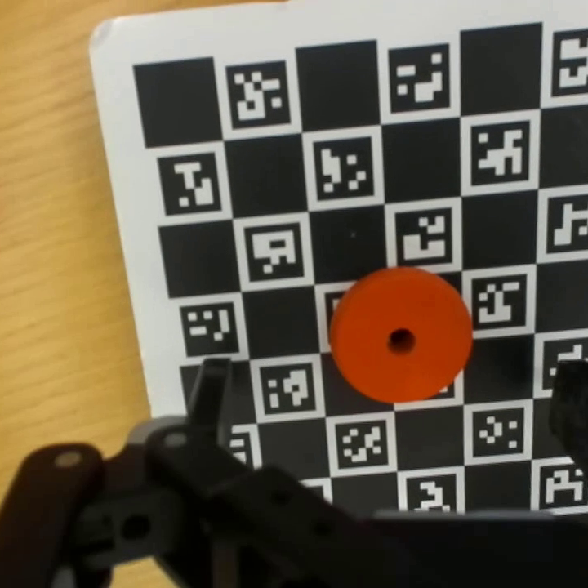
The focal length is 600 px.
Query: Was the camera aimed too far right to have the checkered board at (523, 145) centred?
Result: No
Query: Of left or right, which half of the picture contains the orange disc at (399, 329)?
Result: Right
